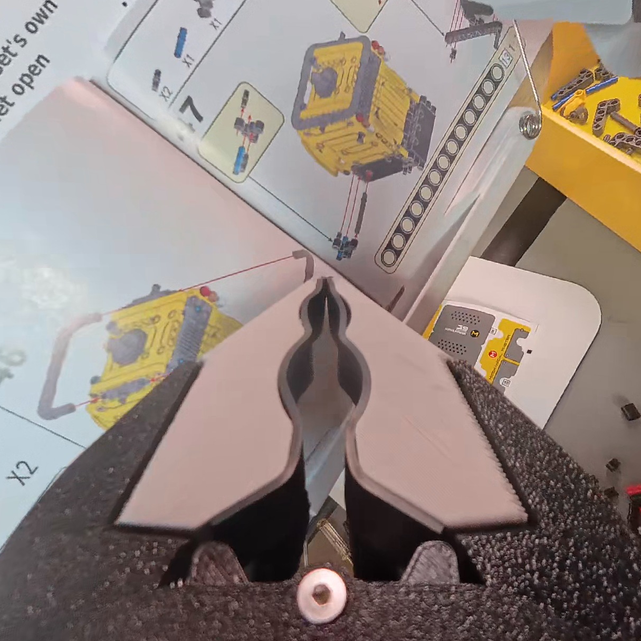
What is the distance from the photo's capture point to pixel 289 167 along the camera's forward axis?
15.6cm

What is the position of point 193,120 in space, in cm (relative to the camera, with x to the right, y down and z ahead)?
(-4.2, -6.7, 14.5)

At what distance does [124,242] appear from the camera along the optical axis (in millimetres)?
138

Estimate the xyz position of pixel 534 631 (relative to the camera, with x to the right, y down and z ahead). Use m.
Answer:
(0.025, 0.036, 0.048)

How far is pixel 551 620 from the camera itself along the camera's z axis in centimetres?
4.9

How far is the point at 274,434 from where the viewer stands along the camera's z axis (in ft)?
0.26

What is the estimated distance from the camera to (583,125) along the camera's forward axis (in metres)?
0.35

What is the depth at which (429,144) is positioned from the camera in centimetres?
17.3

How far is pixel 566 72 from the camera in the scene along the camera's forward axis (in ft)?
1.22

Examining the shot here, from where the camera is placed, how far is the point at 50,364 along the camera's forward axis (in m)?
0.13

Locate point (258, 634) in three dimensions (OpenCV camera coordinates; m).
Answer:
(-0.007, 0.036, 0.048)

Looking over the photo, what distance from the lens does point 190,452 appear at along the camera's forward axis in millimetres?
76
